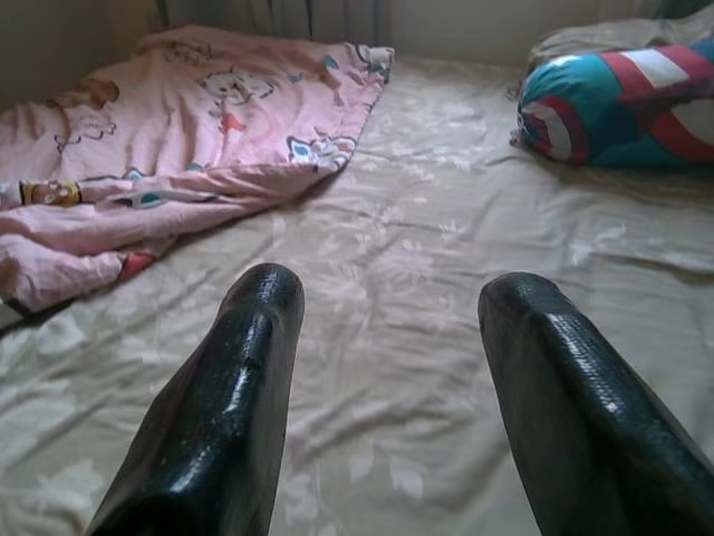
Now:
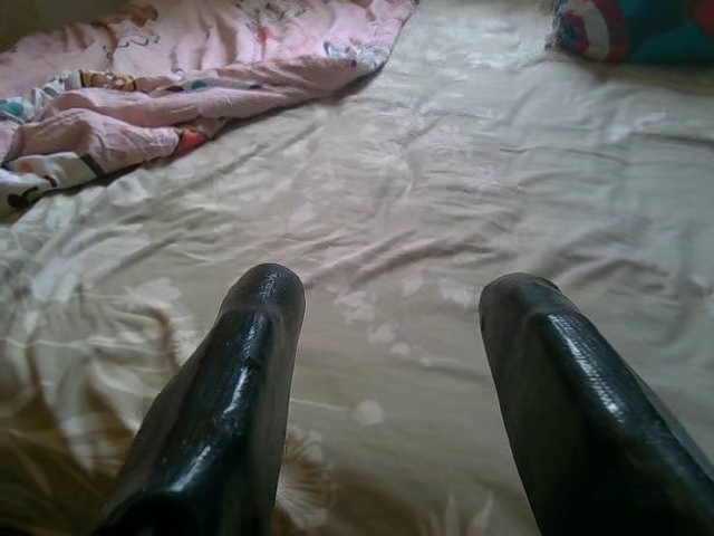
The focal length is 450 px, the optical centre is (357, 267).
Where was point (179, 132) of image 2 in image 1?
[122, 258]
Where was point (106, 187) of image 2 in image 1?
[34, 329]
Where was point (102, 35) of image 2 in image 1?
[55, 120]
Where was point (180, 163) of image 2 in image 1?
[123, 291]
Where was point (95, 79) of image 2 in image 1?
[36, 190]
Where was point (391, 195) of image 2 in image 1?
[345, 336]
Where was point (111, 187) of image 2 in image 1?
[39, 330]
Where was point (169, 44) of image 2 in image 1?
[125, 134]
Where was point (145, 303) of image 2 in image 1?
[60, 500]
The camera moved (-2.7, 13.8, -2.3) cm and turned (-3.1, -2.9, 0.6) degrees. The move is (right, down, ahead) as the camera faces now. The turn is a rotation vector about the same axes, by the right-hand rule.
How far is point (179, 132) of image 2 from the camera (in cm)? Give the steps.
Same point in image 1: (122, 258)
Lens distortion: small
Without the rotation = (122, 258) rotated by (3.1, 2.9, -0.6) degrees = (150, 236)
Disparity in y = 236 - 132 = 104 px
Pixels from centre = 236 - 267 = -31 px
Depth = (focal length * move down - pixels from centre * move ahead) / disparity = (450 * 13.8 - (-31) * (-2.3)) / 104 = (6210 - 71.3) / 104 = 6138.7 / 104 = 59.0 cm
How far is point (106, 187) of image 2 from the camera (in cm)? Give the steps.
Same point in image 1: (34, 329)
Lens distortion: small
Without the rotation = (34, 329) rotated by (3.1, 2.9, -0.6) degrees = (70, 306)
Disparity in y = 306 - 187 = 119 px
Pixels from centre = 306 - 267 = 39 px
Depth = (focal length * move down - pixels from centre * move ahead) / disparity = (450 * 13.8 - 39 * (-2.3)) / 119 = (6210 - (-89.7)) / 119 = 6299.7 / 119 = 52.9 cm
